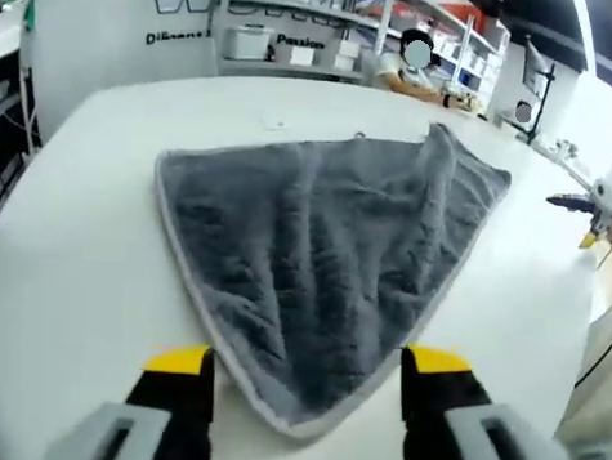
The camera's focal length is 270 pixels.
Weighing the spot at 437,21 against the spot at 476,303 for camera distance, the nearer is the spot at 476,303.
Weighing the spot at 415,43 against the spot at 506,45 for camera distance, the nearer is the spot at 415,43.
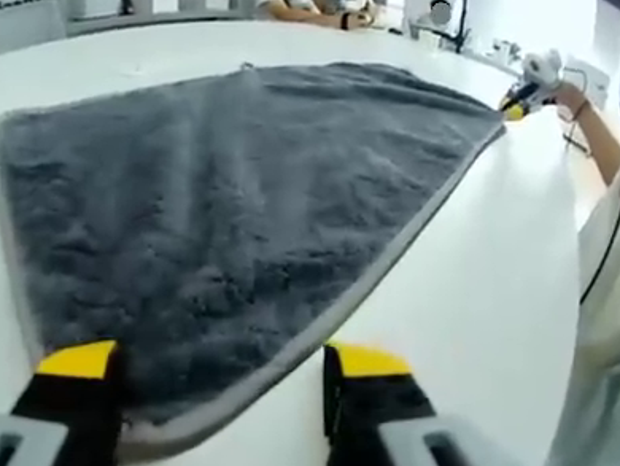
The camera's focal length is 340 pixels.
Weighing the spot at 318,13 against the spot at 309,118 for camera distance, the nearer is the spot at 309,118.
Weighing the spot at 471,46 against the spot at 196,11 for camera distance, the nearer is the spot at 196,11.
